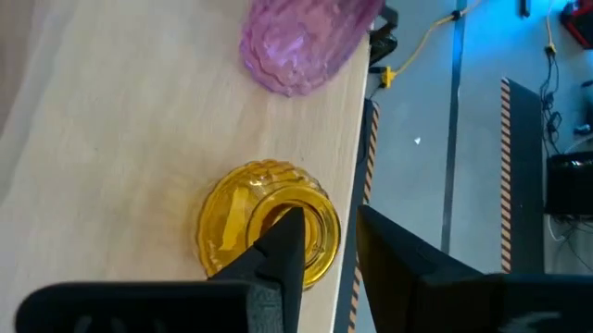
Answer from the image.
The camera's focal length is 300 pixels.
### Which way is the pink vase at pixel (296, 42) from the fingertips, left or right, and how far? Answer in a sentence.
The lateral offset of the pink vase at pixel (296, 42) from the gripper fingertips is 14 millimetres left.

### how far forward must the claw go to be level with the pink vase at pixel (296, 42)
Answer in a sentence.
To be level with the pink vase at pixel (296, 42), the gripper must still advance 87 millimetres.

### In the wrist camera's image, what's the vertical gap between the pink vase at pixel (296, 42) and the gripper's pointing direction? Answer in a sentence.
To bring the jaws onto the pink vase at pixel (296, 42) vertically in the wrist view, the gripper should travel 63 millimetres up.

